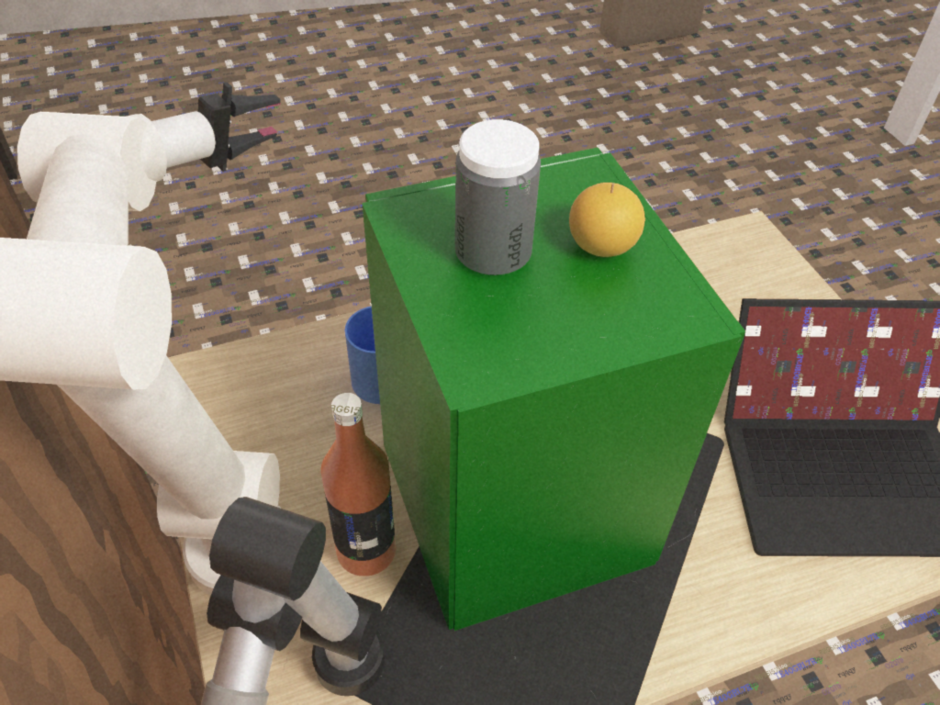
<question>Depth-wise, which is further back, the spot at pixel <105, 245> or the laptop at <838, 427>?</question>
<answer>The laptop at <838, 427>.</answer>
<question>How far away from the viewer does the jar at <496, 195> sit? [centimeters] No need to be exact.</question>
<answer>Looks like 75 cm.</answer>
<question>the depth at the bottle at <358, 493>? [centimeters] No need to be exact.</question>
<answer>About 95 cm.</answer>
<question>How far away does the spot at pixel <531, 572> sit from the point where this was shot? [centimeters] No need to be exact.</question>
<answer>Depth: 100 cm.</answer>
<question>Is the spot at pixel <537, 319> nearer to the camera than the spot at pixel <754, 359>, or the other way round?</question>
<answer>The spot at pixel <537, 319>, it seems.</answer>
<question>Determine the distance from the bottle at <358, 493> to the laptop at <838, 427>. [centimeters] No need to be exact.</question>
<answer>Close to 71 cm.</answer>
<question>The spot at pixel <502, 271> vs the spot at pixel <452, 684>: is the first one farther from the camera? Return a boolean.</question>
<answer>false</answer>
